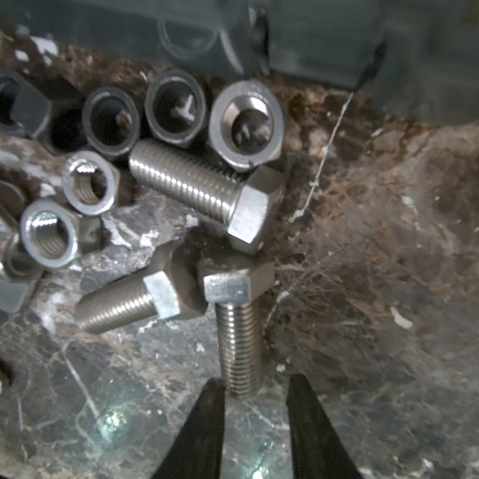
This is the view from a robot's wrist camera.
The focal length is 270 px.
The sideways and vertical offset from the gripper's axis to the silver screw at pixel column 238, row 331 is 0.5 cm to the left and 1.8 cm up.
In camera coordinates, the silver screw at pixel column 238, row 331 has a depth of 9.3 cm.
